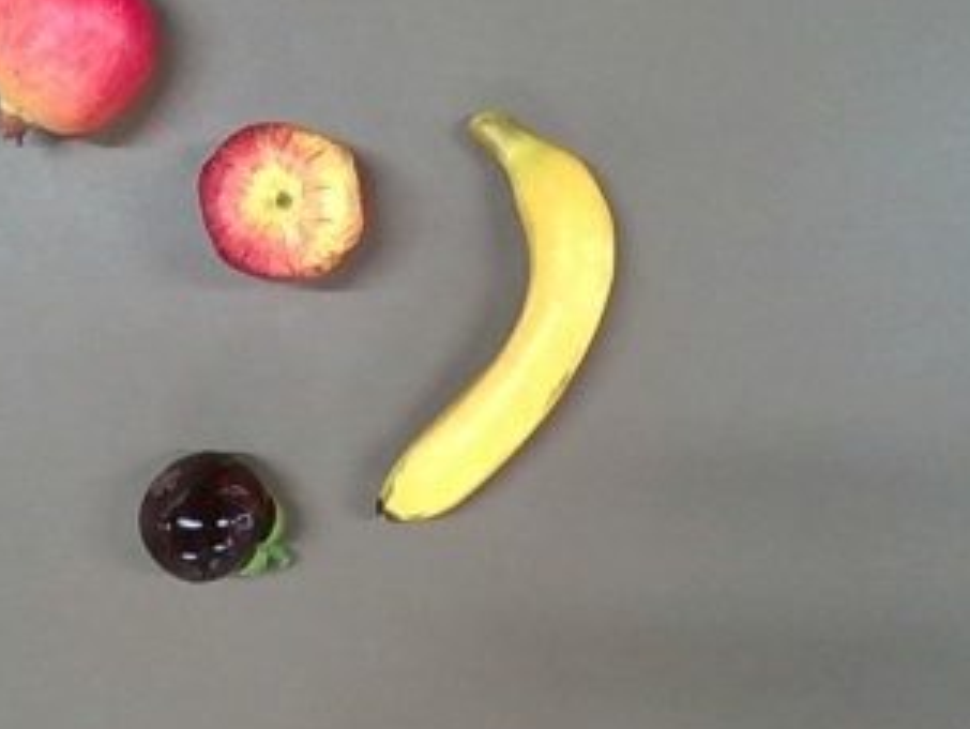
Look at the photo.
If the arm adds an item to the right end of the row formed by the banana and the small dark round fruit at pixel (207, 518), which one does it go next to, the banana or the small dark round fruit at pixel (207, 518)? the banana
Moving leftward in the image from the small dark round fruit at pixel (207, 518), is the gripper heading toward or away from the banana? away from
